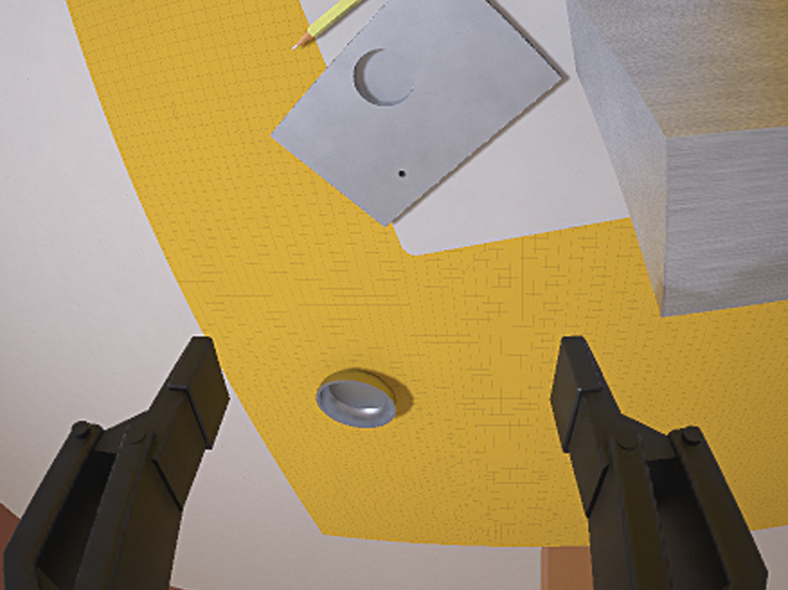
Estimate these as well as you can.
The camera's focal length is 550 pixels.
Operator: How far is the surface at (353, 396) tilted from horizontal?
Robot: 1°.
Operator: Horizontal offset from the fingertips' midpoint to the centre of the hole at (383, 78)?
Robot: 5.3 cm.
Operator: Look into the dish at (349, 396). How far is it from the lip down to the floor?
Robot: 2.0 cm.
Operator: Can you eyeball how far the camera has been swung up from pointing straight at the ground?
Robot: 44°.
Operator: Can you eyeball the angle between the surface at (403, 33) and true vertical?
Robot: 90°.
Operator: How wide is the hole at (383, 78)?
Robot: 4.4 cm.
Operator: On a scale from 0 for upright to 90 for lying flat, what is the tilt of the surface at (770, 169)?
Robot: 90°.
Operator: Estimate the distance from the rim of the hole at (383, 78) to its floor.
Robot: 0.9 cm.
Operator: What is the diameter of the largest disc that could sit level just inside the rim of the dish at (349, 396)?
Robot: 8.4 cm.
